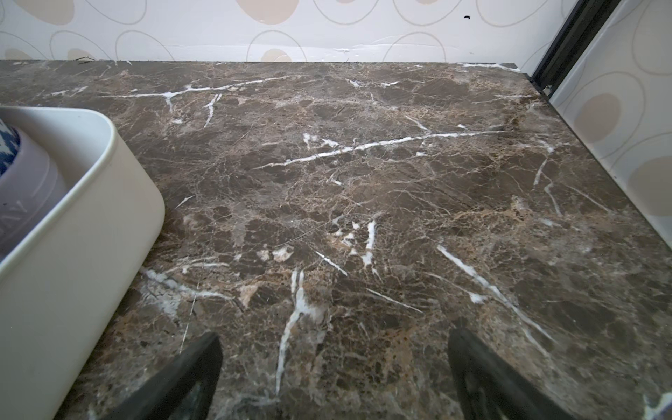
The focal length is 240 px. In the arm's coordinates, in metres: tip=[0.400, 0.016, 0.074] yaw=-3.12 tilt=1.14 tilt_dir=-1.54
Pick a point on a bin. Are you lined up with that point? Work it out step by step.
Bin: pixel (72, 272)
Spot straight below the gripper: (335, 364)
Gap right in the picture ≈ -0.144 m
Gap up in the picture ≈ 0.036 m
Picture right, in the arm's axes = (cos(yaw), sin(yaw)) = (cos(-3.12), sin(-3.12)) = (-1.000, -0.022)
Picture up, in the arm's axes = (-sin(yaw), cos(yaw)) = (0.022, -1.000)
Move = gap right × picture right + gap up × picture up = -0.144 × (-1.000, -0.022) + 0.036 × (0.022, -1.000) = (0.145, -0.033) m
New position = tip + move = (0.400, 0.016) + (0.145, -0.033) = (0.545, -0.017) m
Length of the move = √(0.145² + (-0.033)²) = 0.149 m
Lined up (within 0.02 m)? 0.149 ≥ 0.02, so no
